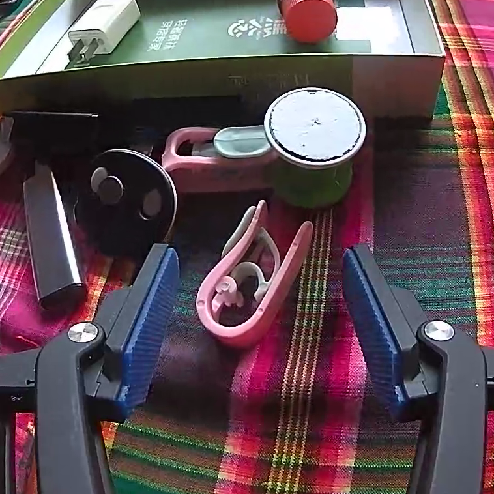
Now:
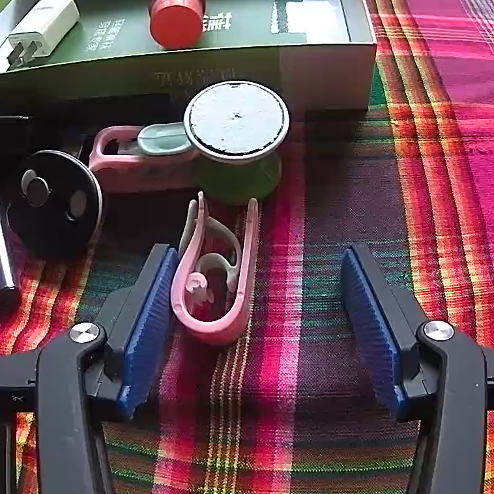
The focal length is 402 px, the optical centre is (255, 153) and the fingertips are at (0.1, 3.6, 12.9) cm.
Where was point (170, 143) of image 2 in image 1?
[246, 146]
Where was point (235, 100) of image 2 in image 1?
[313, 107]
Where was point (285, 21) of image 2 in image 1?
[348, 27]
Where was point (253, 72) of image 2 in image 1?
[325, 79]
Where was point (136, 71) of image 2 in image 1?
[209, 73]
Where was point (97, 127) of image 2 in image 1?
[167, 127]
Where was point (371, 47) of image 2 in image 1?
[440, 60]
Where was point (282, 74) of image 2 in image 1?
[353, 82]
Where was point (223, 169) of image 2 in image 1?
[297, 174]
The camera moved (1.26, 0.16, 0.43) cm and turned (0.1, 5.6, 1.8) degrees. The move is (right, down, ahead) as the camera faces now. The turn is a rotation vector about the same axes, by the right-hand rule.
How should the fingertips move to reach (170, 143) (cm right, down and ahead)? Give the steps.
In image 1: (246, 146)
Lens distortion: small
Corrected for the turn = (246, 146) rotated by (-0.1, -5.6, -1.8) degrees = (206, 148)
Parallax in x = 206 - 170 = 36 px
Pixels from centre = 206 - 255 = -49 px
Depth = (focal length * move right - pixels from centre * move ahead) / parallax = (402 * 1.26 - (-49) * 0.43) / 36 = (506.52 - (-21.07)) / 36 = 527.59 / 36 = 14.7 cm
Right of the camera = (x - centre x) * depth / focal length = (170 - 255) * 14.7 / 402 = -3.1 cm
Down from the camera = (y - centre y) * depth / focal length = (143 - 153) * 14.7 / 402 = -0.4 cm
From the fingertips = (right, down, depth) - fingertips = (-3.1, -0.4, 14.7) - (0.1, 3.6, 12.9) = (-3.2, -4.0, 1.8) cm
Between the fingers? no
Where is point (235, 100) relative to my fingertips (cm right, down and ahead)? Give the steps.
In image 1: (313, 107)
Lens distortion: small
Corrected for the turn = (313, 107) rotated by (-0.1, -5.6, -1.8) degrees = (272, 107)
Parallax in x = 272 - 235 = 37 px
Pixels from centre = 272 - 255 = 17 px
Depth = (focal length * move right - pixels from centre * move ahead) / parallax = (402 * 1.26 - 17 * 0.43) / 37 = (506.52 - 7.31) / 37 = 499.21 / 37 = 13.5 cm
Right of the camera = (x - centre x) * depth / focal length = (235 - 255) * 13.5 / 402 = -0.7 cm
Down from the camera = (y - centre y) * depth / focal length = (100 - 153) * 13.5 / 402 = -1.8 cm
From the fingertips = (right, down, depth) - fingertips = (-0.7, -1.8, 13.5) - (0.1, 3.6, 12.9) = (-0.8, -5.4, 0.6) cm
Between the fingers? no
